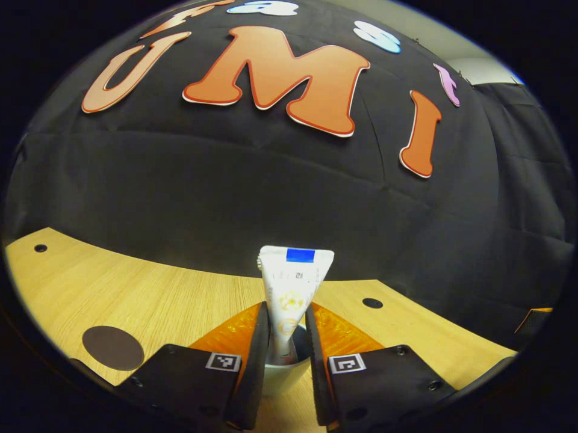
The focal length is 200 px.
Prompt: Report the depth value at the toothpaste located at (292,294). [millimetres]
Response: Roughly 112 millimetres.

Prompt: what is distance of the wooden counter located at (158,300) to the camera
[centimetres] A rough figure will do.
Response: 27 centimetres from the camera.

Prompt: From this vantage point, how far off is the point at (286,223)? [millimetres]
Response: Around 430 millimetres.

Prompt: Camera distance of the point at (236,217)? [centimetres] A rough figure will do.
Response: Close to 40 centimetres.

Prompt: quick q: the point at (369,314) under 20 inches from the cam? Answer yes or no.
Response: Yes.

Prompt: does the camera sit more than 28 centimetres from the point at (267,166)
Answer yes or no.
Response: Yes.

